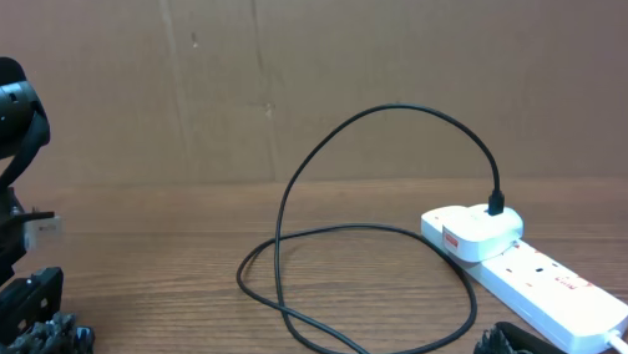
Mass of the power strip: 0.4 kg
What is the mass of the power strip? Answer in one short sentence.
The power strip has a mass of 0.4 kg.
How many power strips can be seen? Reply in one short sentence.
There is one power strip.
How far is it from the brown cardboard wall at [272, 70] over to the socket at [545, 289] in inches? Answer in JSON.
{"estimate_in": 17.1}
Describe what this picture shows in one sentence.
A black cable curls over a brown wooden-looking surface and plugs into a white adapter on a white power strip, with dark gripper parts at the edges of the view.
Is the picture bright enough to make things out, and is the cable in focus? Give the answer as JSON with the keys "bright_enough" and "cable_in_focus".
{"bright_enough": true, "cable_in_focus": true}
